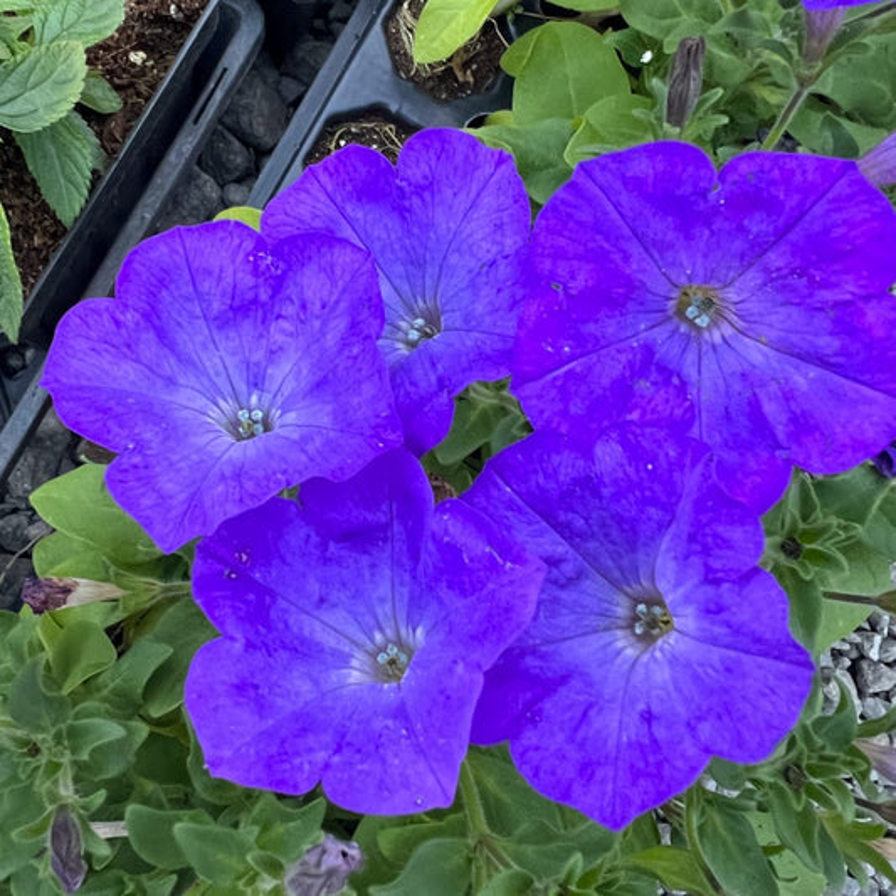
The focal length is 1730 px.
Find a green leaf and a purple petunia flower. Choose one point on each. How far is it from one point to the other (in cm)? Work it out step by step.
Green leaf: pixel (93, 516), depth ~ 42.0 cm
Purple petunia flower: pixel (636, 626), depth ~ 33.9 cm
Difference across the image ~ 12.4 cm
Depth difference = 42.0 - 33.9 = 8.1 cm
Total distance = sqrt(difference across the image**2 + depth difference**2) = sqrt(12.4**2 + 8.1**2) = 14.8 cm
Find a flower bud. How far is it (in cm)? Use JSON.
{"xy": [685, 81], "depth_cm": 37.1}
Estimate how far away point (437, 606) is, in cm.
32.8
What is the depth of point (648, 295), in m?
0.349
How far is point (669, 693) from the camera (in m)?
0.319
